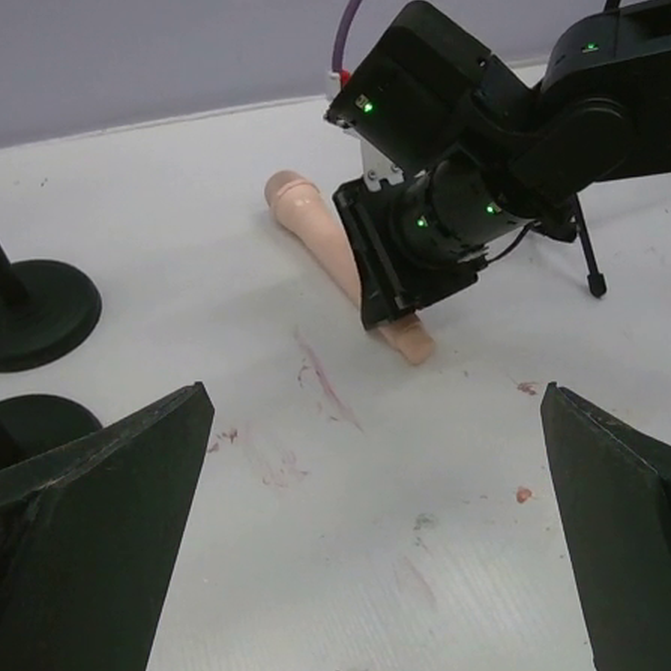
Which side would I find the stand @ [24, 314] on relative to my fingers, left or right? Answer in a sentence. Compared with the jaws, the stand @ [24, 314] is off to the left.
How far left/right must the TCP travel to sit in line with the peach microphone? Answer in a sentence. Measured sideways from the fingers, the position of the peach microphone is 3.6in to the left.
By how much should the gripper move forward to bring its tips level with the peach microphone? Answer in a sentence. The along-axis distance from the fingertips to the peach microphone works out to 14.1in.
